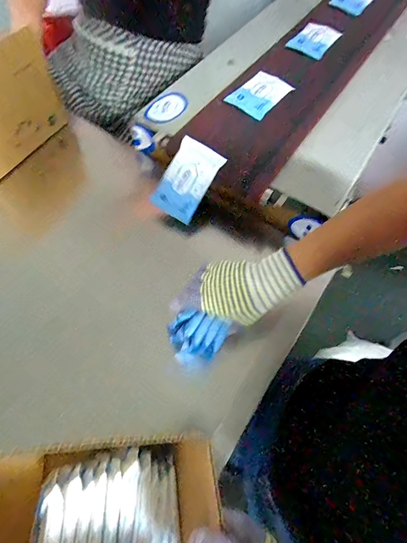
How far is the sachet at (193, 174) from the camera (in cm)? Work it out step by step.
Edges: (207, 146), (166, 214)
Physical size: about 13.9 cm
Size in pixels = sqrt((207 - 166)^2 + (214 - 146)^2) = 79 px
Focal length: about 320 px
Depth = focal length * physical size / size in pixels = 320 * 13.9 / 79 = 56.3 cm
